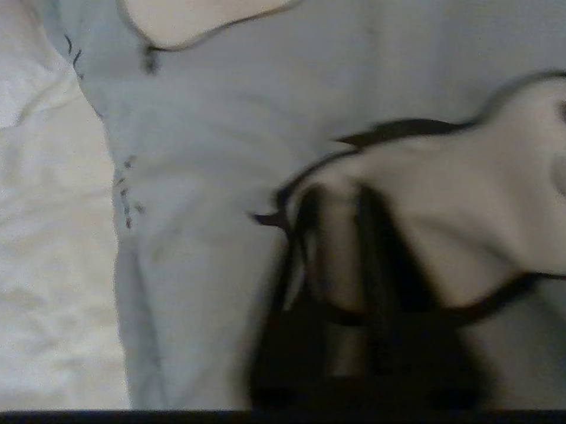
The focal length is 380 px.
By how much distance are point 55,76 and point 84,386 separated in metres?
0.356

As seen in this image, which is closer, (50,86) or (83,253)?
(83,253)

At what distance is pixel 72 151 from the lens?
0.428m

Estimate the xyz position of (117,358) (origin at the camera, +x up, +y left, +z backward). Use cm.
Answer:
(-11.9, 13.3, -31.5)

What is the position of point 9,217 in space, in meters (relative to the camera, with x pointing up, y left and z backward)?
(-0.006, 0.273, -0.401)

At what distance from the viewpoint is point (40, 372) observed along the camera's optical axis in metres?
0.323

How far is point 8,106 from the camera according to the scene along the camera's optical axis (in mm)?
450

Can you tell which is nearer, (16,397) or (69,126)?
(16,397)

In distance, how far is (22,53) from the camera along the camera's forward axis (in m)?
0.454

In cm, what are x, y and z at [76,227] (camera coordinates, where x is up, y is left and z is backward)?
(-1.5, 19.8, -38.2)

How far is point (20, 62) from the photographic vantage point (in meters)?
0.452

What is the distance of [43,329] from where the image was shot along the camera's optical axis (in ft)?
1.114

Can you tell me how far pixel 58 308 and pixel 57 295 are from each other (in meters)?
0.013

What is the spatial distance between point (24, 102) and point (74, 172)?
0.396 feet

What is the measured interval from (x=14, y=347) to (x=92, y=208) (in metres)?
0.135

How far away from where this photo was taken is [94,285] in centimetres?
35.0

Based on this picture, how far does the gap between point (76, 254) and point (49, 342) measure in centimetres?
7.9

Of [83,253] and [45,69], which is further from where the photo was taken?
[45,69]

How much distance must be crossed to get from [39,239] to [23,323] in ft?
0.263

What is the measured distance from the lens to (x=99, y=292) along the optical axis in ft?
1.133

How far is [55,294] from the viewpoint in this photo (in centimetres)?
35.2
